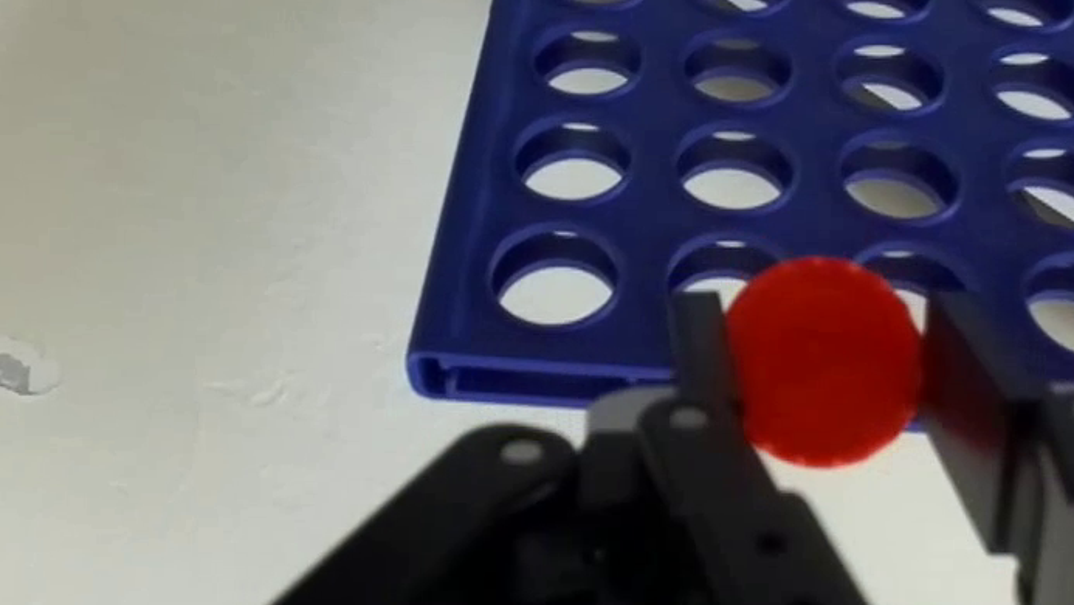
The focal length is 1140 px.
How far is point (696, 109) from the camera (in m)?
0.25
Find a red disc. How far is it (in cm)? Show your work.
Position in the image: (823, 335)
Edges: (808, 258), (847, 462)
Span in the image = √((847 − 808)² + (462 − 258)²) = 208 px
Actual span ≈ 3.0 cm
Distance from the camera = focal length × actual span / span in the image = 1140 × 3.0 / 208 = 16.4 cm
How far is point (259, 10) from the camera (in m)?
0.37
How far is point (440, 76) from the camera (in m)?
0.40
